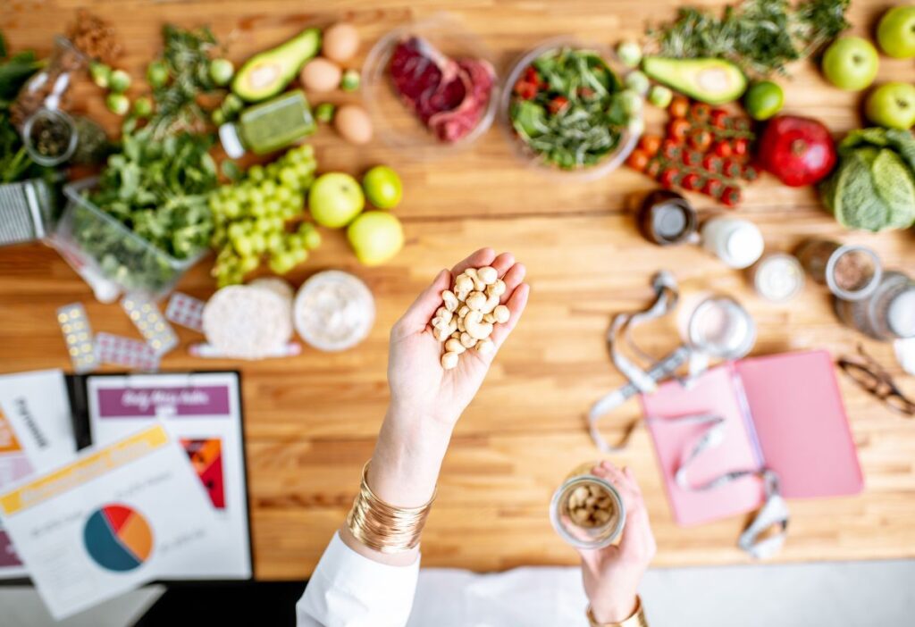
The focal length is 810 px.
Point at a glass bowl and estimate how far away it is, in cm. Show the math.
Pixel: (397, 112)
Opposite edges: (398, 150), (447, 14)
Size in the image = √((447 − 398)² + (150 − 14)²) = 145 px
Physical size ≈ 20.4 cm
Depth = focal length × physical size / size in the image = 810 × 20.4 / 145 = 114.0 cm
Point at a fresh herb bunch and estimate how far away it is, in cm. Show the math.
Pixel: (159, 190)
Opposite edges: (128, 122), (190, 256)
Size in the image = √((190 − 128)² + (256 − 122)²) = 148 px
Physical size ≈ 20.0 cm
Depth = focal length × physical size / size in the image = 810 × 20.0 / 148 = 109.5 cm
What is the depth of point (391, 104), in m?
1.158
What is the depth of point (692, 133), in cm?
112.3
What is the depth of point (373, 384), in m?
1.178
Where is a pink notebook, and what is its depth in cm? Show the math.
Pixel: (757, 433)
Opposite edges: (656, 449), (846, 421)
Size in the image = √((846 − 656)² + (449 − 421)²) = 192 px
Physical size ≈ 27.5 cm
Depth = focal length × physical size / size in the image = 810 × 27.5 / 192 = 116.0 cm
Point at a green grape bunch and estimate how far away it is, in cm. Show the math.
Pixel: (264, 218)
Opposite edges: (222, 285), (307, 145)
Size in the image = √((307 − 222)² + (285 − 145)²) = 164 px
Physical size ≈ 22.6 cm
Depth = focal length × physical size / size in the image = 810 × 22.6 / 164 = 111.6 cm
